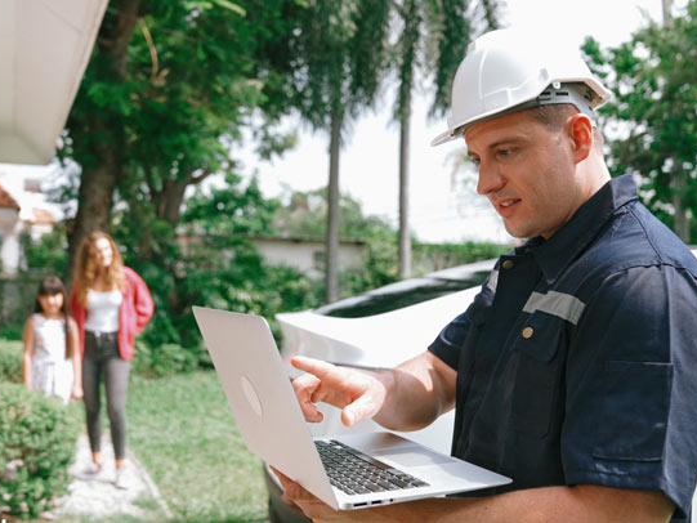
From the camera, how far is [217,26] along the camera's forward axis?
12062mm

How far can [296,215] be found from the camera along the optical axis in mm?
54281

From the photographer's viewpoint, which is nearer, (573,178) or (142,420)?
(573,178)

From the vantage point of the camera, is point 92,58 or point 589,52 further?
point 589,52

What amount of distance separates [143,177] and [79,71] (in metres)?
8.14

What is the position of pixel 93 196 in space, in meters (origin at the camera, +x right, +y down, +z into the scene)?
(-4.03, -1.03, 11.74)

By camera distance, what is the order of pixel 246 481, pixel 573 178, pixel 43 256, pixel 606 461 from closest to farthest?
pixel 606 461 → pixel 573 178 → pixel 246 481 → pixel 43 256

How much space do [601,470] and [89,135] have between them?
11.7 meters

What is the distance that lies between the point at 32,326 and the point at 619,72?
1731 centimetres

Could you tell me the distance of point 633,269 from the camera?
50.9 inches

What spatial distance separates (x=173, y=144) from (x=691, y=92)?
1064 centimetres

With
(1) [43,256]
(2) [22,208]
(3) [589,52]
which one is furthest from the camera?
(3) [589,52]

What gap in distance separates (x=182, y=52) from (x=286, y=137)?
195 inches

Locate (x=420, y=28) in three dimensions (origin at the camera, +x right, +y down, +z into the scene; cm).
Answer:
(133, -434, 1432)

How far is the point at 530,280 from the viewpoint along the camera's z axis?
1.66m

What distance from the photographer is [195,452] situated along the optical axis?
6558 mm

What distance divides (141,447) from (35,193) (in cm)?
852

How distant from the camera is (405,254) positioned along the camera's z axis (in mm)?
16167

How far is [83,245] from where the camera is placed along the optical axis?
5423 millimetres

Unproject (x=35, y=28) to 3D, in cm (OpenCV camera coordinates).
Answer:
(-209, -156, 494)

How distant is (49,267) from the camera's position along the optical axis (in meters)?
13.1

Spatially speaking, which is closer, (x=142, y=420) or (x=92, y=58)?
(x=142, y=420)

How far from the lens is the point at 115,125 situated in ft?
39.1
